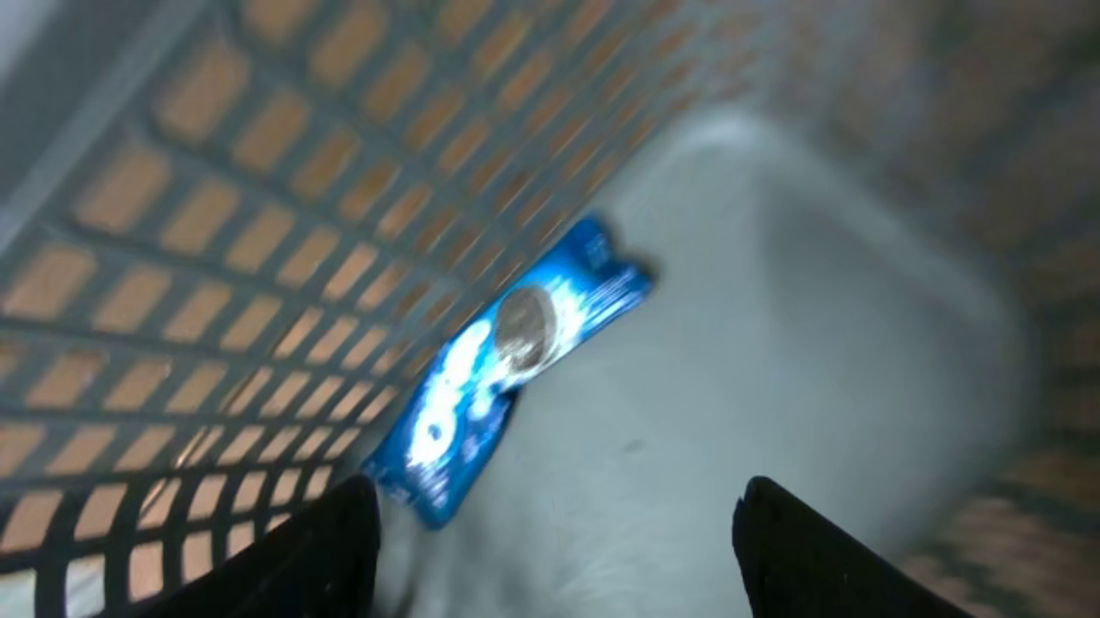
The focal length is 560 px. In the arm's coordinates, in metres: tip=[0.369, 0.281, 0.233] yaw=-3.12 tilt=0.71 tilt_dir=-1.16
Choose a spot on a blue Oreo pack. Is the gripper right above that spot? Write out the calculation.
Blue Oreo pack: at (578, 289)
Spot straight below the gripper: (674, 449)
Gap right in the image ≈ -0.046 m
Gap up in the image ≈ 0.083 m
Image right, in the arm's axes = (cos(yaw), sin(yaw)) = (cos(-3.12), sin(-3.12)) = (-1.000, -0.022)
Image up, in the arm's axes = (-sin(yaw), cos(yaw)) = (0.022, -1.000)
Move = gap right × image right + gap up × image up = -0.046 × (-1.000, -0.022) + 0.083 × (0.022, -1.000) = (0.048, -0.082) m
Goal = tip + move = (0.369, 0.281) + (0.048, -0.082) = (0.417, 0.199) m
Length of the move = √(0.048² + (-0.082)²) = 0.095 m
Lined up (within 0.02 m)? 0.095 ≥ 0.02, so no
